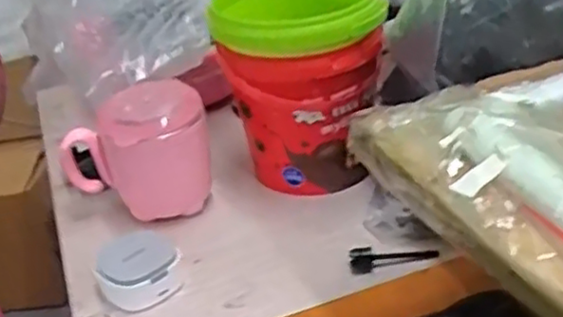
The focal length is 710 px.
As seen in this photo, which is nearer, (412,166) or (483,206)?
(483,206)

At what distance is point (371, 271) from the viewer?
19.20 inches

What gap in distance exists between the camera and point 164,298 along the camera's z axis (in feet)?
1.612

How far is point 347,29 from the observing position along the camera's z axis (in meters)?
0.510

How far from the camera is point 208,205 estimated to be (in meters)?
0.582

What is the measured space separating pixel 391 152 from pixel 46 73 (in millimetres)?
572

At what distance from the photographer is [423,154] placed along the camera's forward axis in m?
0.332

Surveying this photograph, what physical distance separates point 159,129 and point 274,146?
0.093 metres

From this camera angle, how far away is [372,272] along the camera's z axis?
19.19 inches

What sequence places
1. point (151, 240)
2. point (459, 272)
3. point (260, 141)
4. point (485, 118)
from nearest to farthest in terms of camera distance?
point (485, 118) < point (459, 272) < point (151, 240) < point (260, 141)

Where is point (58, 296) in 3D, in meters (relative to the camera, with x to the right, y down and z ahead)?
(-0.503, 0.313, 1.633)

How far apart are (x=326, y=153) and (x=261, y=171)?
0.200ft

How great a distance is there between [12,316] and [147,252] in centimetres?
129.1

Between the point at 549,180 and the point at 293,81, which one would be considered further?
the point at 293,81

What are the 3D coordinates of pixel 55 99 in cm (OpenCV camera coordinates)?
(-25.4, -6.7, 82.0)

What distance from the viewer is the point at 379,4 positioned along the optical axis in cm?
52.1

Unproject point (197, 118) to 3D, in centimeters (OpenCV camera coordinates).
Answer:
(-6.2, -3.0, 53.6)

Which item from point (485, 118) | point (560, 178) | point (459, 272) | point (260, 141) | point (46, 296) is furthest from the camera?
point (46, 296)

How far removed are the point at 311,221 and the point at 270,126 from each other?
0.271 feet

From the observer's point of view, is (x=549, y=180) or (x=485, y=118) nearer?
(x=549, y=180)

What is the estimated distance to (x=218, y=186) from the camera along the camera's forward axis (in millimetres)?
601

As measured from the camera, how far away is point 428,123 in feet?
1.147

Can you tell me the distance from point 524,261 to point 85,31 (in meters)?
0.476
